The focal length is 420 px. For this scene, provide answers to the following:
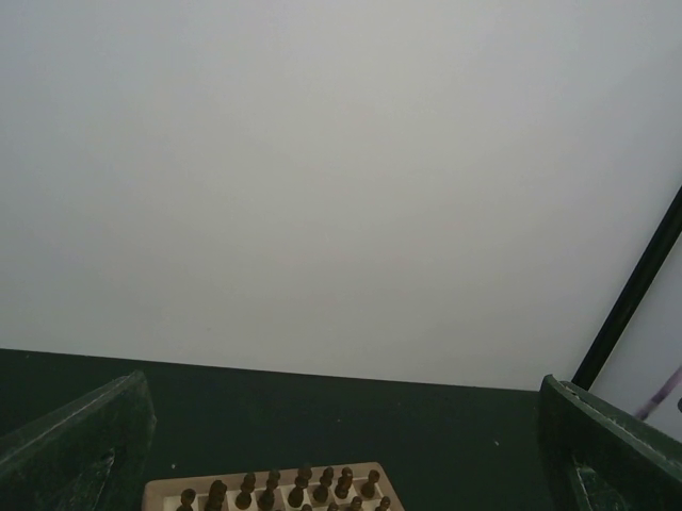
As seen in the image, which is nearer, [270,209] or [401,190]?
[270,209]

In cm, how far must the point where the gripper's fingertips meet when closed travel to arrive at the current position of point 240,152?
54.4

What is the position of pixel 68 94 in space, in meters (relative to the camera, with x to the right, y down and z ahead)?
(-0.337, -0.203, 0.509)

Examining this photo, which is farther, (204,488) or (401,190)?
(401,190)

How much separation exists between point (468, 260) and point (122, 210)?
57.1 cm

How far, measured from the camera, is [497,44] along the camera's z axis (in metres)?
0.62

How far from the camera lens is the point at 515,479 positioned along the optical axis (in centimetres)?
63.7

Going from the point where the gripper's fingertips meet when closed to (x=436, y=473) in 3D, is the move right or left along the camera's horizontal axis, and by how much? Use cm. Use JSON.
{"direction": "right", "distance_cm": 13.6}

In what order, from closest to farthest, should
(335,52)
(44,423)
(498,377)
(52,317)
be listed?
(44,423)
(335,52)
(52,317)
(498,377)

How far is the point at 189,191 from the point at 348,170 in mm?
235

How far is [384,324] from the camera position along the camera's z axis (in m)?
0.77

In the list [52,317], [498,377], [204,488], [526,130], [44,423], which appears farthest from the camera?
[498,377]

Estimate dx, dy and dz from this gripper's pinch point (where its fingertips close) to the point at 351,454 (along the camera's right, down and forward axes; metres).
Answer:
(0.012, 0.244, 0.495)

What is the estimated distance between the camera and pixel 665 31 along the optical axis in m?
0.68

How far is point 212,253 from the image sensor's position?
24.99 inches

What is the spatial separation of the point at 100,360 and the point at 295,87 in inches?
19.56

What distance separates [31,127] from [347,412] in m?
0.59

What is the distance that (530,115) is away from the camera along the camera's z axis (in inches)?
26.61

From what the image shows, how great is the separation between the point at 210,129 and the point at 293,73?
0.14 meters

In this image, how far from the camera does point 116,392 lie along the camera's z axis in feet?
0.27

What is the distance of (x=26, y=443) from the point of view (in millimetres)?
62

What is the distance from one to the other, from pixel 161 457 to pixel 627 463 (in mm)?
549

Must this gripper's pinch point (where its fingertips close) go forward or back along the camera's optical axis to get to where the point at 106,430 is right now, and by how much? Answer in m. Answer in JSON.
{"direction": "back", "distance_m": 0.018}

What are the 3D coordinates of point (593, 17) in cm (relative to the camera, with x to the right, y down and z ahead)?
(38.7, -37.2, 63.7)

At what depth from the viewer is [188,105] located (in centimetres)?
54.7

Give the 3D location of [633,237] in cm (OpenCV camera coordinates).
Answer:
(59.4, -4.3, 84.2)

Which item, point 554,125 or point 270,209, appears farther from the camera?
point 554,125
